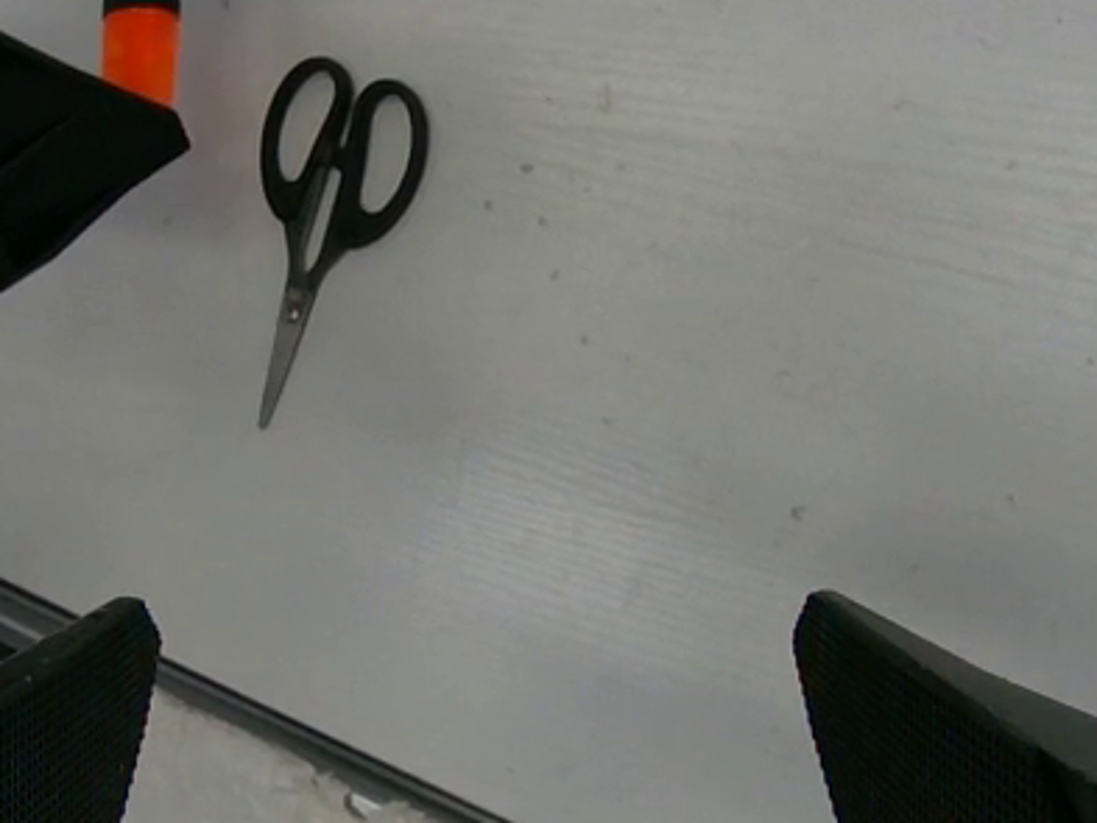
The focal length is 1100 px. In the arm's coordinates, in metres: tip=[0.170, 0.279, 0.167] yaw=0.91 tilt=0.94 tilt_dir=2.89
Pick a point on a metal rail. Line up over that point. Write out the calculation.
Metal rail: pixel (431, 796)
Where the gripper would land: (765, 512)
Gap right in the picture ~ -0.101 m
Gap up in the picture ~ -0.092 m
Picture right, in the arm's axes = (cos(yaw), sin(yaw)) = (cos(0.91), sin(0.91)) = (0.614, 0.790)
Picture up, in the arm's axes = (-sin(yaw), cos(yaw)) = (-0.790, 0.614)
Move = gap right * picture right + gap up * picture up = -0.101 * (0.614, 0.790) + (-0.092) * (-0.790, 0.614) = (0.011, -0.136) m
Goal = tip + move = (0.170, 0.279) + (0.011, -0.136) = (0.181, 0.143) m
Distance to move = sqrt(0.011**2 + (-0.136)**2) = 0.136 m
Lined up to begin with (within 0.02 m)? 0.136 >= 0.02, so no
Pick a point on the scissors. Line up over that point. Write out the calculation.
Scissors: pixel (325, 199)
Where the gripper would land: (765, 512)
Gap right in the picture ~ -0.137 m
Gap up in the picture ~ 0.093 m
Picture right, in the arm's axes = (cos(yaw), sin(yaw)) = (cos(0.91), sin(0.91)) = (0.614, 0.790)
Picture up, in the arm's axes = (-sin(yaw), cos(yaw)) = (-0.790, 0.614)
Move = gap right * picture right + gap up * picture up = -0.137 * (0.614, 0.790) + 0.093 * (-0.790, 0.614) = (-0.158, -0.051) m
Goal = tip + move = (0.170, 0.279) + (-0.158, -0.051) = (0.012, 0.228) m
Distance to move = sqrt((-0.158)**2 + (-0.051)**2) = 0.166 m
Lined up to begin with (within 0.02 m)? 0.166 >= 0.02, so no
